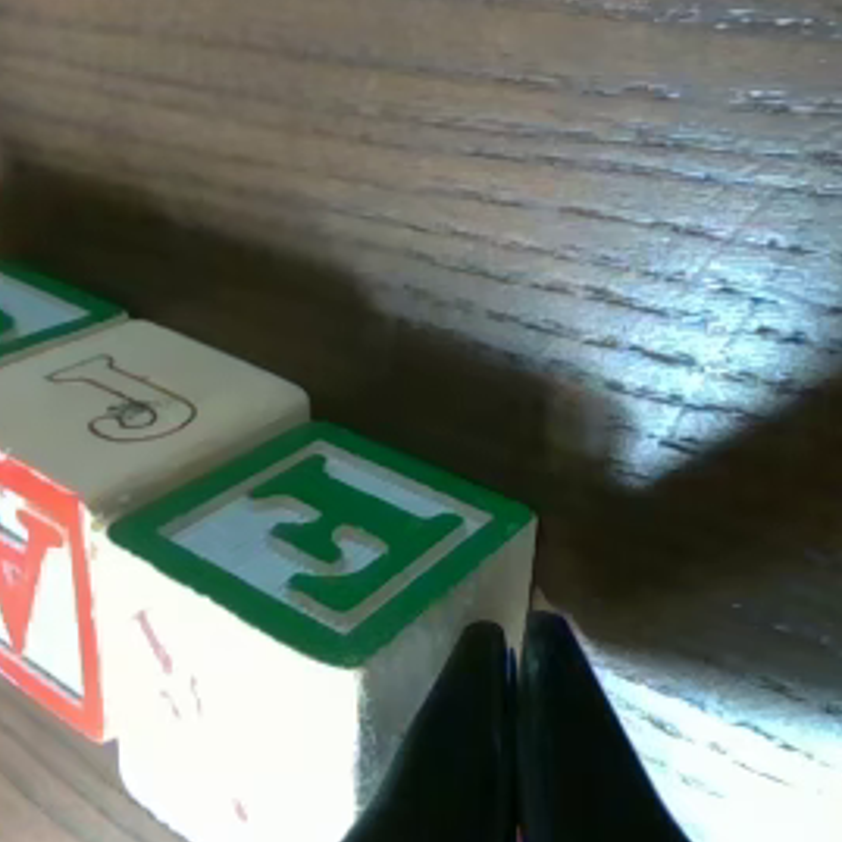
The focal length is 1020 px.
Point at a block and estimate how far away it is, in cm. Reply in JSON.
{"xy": [305, 571], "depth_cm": 8.8}
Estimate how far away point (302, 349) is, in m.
0.112
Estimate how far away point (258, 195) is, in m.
0.109
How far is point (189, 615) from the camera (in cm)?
8.5
